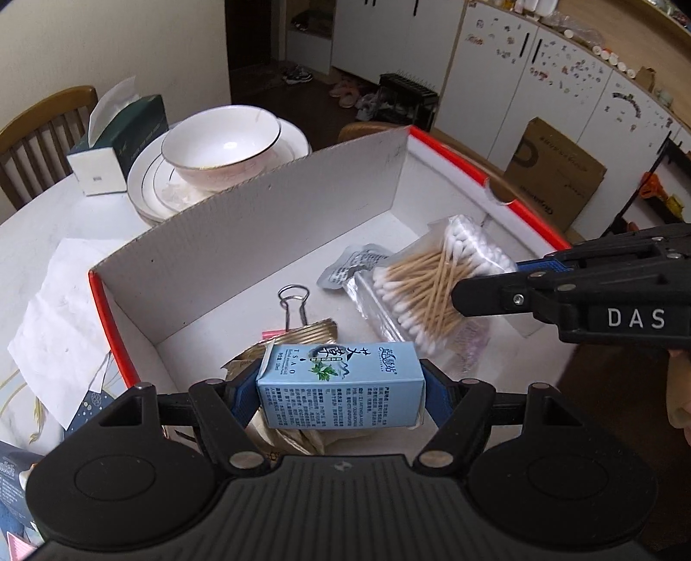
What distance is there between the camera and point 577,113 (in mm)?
1058

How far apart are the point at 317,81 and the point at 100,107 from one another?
97.11 inches

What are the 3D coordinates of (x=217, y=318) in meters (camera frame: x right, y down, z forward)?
(-0.104, 0.025, 0.256)

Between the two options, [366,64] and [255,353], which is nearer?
[255,353]

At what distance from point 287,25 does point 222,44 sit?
6.072ft

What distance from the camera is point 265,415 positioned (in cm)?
13.1

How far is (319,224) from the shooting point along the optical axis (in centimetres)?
28.2

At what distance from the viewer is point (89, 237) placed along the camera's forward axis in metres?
0.292

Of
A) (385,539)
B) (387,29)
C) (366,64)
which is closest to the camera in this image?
(385,539)

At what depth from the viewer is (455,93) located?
1523mm

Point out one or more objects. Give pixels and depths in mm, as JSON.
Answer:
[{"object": "red-edged box", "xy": [258, 215], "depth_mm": 225}, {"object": "blue carton", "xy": [338, 383], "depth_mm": 124}]

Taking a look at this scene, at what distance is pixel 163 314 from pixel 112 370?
0.260ft

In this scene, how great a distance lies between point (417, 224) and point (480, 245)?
0.596 ft

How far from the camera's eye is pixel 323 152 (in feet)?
0.734

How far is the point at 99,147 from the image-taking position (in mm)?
274

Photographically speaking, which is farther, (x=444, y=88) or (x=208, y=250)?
(x=444, y=88)

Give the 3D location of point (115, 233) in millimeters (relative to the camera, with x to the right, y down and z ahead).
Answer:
(-258, -62, 299)

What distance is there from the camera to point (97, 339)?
229 millimetres
